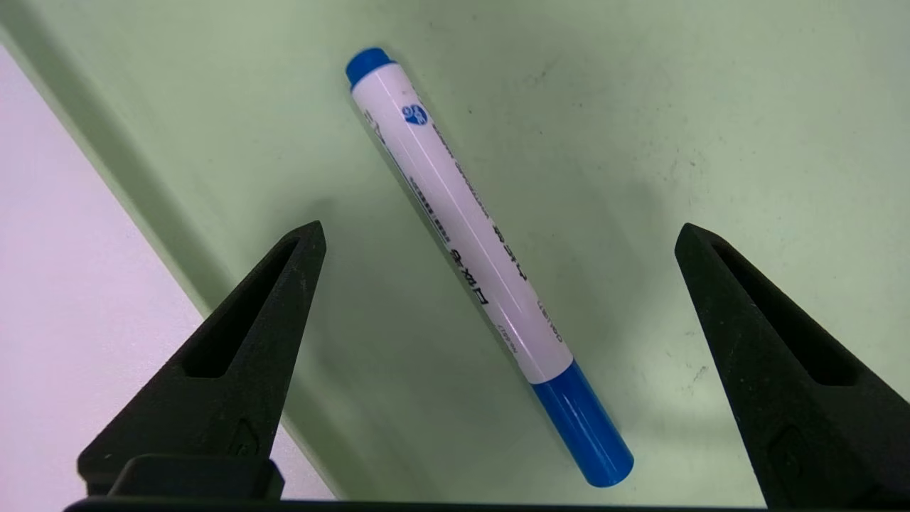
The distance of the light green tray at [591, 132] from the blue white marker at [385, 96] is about 3 inches.
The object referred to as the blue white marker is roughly 6 inches long.
